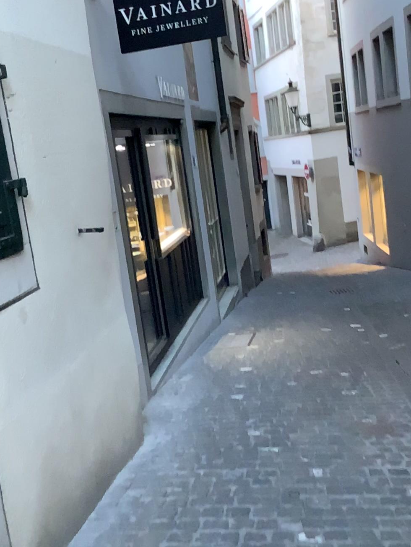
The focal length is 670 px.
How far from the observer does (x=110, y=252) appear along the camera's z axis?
3470 millimetres

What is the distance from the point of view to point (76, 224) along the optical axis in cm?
303

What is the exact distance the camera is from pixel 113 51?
475 cm

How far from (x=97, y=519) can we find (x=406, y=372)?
2781mm

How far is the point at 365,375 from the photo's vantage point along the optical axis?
4.93m

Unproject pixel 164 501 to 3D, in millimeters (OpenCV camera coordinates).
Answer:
(-187, 1028, 3067)

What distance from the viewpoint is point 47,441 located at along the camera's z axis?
2600 mm

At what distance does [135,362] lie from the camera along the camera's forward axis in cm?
394

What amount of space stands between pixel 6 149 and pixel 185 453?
201cm

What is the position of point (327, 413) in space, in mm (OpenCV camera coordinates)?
(756, 863, 4190)

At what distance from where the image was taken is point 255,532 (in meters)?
2.70

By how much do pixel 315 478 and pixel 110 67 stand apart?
3.18 meters

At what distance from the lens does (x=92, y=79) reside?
11.1 ft

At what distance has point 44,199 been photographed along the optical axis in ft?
8.96

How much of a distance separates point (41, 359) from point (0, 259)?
48cm

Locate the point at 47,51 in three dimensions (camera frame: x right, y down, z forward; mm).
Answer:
(-694, -978, 2918)
